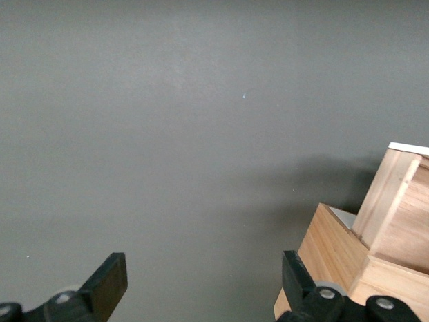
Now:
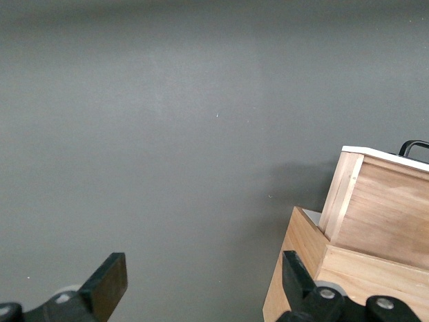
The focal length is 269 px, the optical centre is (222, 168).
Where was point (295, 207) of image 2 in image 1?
[320, 204]
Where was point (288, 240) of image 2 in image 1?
[310, 240]
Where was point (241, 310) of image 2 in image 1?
[250, 306]
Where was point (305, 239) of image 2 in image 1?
[335, 243]
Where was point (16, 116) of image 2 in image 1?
[17, 80]
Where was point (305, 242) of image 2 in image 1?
[335, 247]
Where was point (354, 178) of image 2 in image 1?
[407, 182]
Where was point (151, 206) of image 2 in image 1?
[163, 191]
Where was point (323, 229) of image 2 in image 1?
[359, 235]
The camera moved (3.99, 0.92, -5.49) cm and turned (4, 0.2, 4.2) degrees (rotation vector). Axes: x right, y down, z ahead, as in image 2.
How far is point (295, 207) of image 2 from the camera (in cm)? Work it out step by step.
Match in image 1: (320, 204)
Lens distortion: small
With the camera's turn undone = (320, 204) rotated by (-4, -0.2, -4.2) degrees = (323, 216)
Parallax in x = 323 - 295 = 28 px
Pixels from centre = 323 - 222 = 101 px
Depth = (focal length * move right - pixels from centre * move ahead) / parallax = (269 * 3.99 - 101 * (-5.49)) / 28 = (1073.31 - (-554.49)) / 28 = 1627.8 / 28 = 58.1 cm
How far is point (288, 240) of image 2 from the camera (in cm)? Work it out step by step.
Match in image 1: (310, 240)
Lens distortion: small
With the camera's turn undone = (310, 240) rotated by (-4, -0.2, -4.2) degrees = (317, 254)
Parallax in x = 317 - 288 = 29 px
Pixels from centre = 317 - 222 = 95 px
Depth = (focal length * move right - pixels from centre * move ahead) / parallax = (269 * 3.99 - 95 * (-5.49)) / 29 = (1073.31 - (-521.55)) / 29 = 1594.86 / 29 = 55.0 cm
